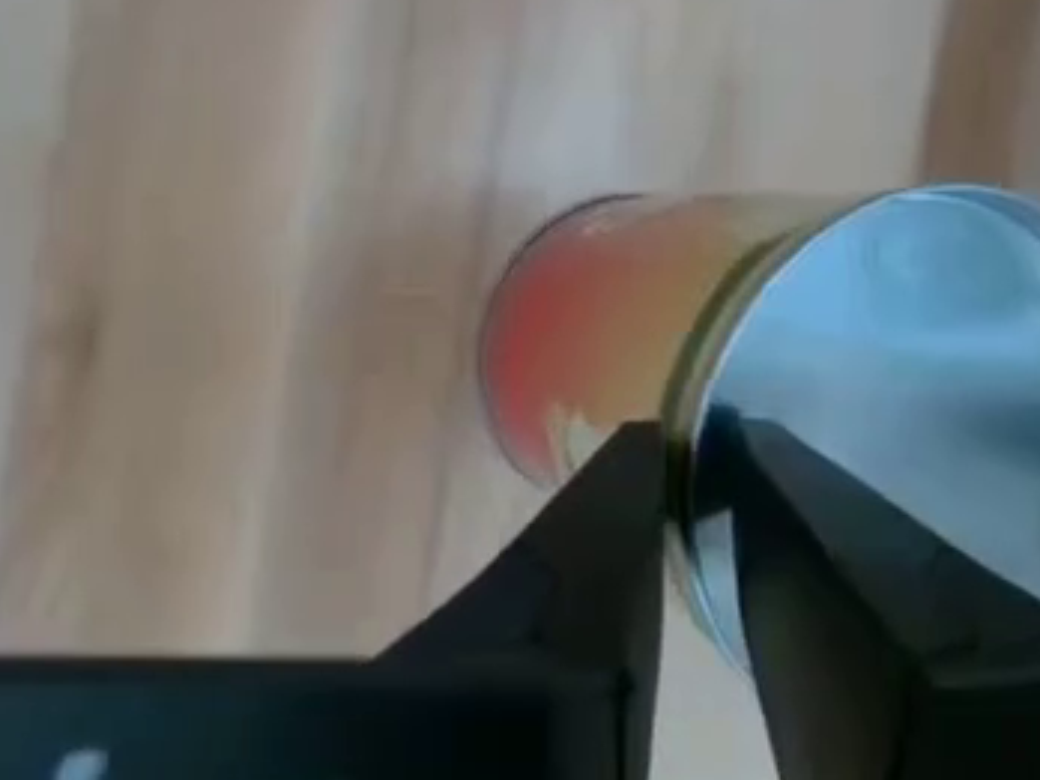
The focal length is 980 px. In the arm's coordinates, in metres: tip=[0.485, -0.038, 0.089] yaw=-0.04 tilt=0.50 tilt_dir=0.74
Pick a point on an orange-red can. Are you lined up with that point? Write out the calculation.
Orange-red can: pixel (895, 431)
Spot straight below the gripper: (565, 421)
Gap right in the picture ≈ 0.029 m
Gap up in the picture ≈ 0.002 m
Picture right, in the arm's axes = (cos(yaw), sin(yaw)) = (cos(-0.04), sin(-0.04)) = (0.999, -0.040)
Picture up, in the arm's axes = (-sin(yaw), cos(yaw)) = (0.040, 0.999)
Move = gap right × picture right + gap up × picture up = 0.029 × (0.999, -0.040) + 0.002 × (0.040, 0.999) = (0.029, 0.001) m
Target = tip + move = (0.485, -0.038) + (0.029, 0.001) = (0.514, -0.037) m
Length of the move = √(0.029² + 0.001²) = 0.029 m
Lined up (within 0.02 m)? 0.029 ≥ 0.02, so no
